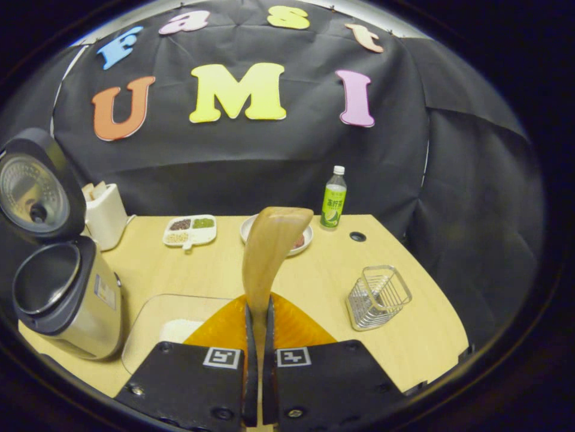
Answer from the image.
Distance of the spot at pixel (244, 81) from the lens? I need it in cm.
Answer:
54 centimeters, roughly.
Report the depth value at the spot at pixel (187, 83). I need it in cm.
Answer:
It's 47 centimeters away.
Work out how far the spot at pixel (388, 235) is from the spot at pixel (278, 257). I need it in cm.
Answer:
60 centimeters or so.
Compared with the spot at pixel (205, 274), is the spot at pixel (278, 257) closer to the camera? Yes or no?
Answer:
yes
